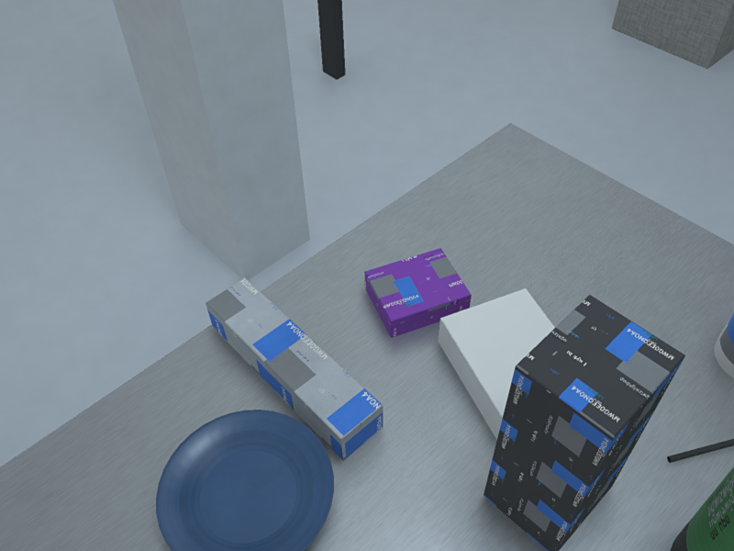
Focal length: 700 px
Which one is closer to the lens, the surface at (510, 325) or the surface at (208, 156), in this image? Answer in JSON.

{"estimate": "surface at (510, 325)"}

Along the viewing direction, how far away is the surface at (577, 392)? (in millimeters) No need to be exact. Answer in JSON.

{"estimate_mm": 414}

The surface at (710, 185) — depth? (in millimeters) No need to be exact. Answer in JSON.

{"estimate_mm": 2189}

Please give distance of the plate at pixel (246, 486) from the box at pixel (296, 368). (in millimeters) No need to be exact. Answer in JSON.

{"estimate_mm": 105}

